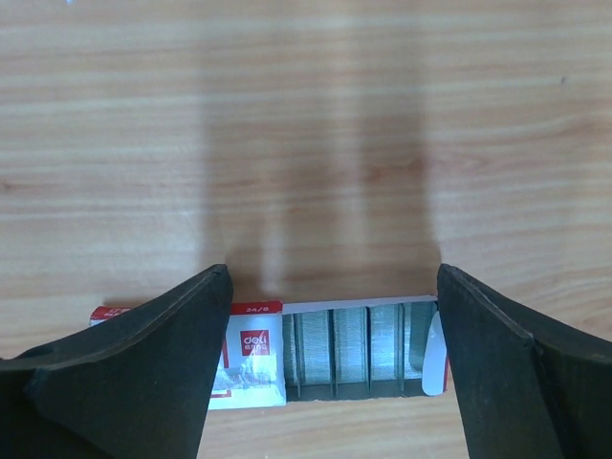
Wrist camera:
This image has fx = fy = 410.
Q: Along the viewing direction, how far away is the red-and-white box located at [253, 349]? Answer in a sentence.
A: From the lens, the red-and-white box located at [253, 349] is about 5.9 inches away.
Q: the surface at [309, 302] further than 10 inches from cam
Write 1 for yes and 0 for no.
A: 0
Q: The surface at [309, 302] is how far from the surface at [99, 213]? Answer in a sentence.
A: distance from the surface at [99, 213] to the surface at [309, 302] is roughly 3.2 inches
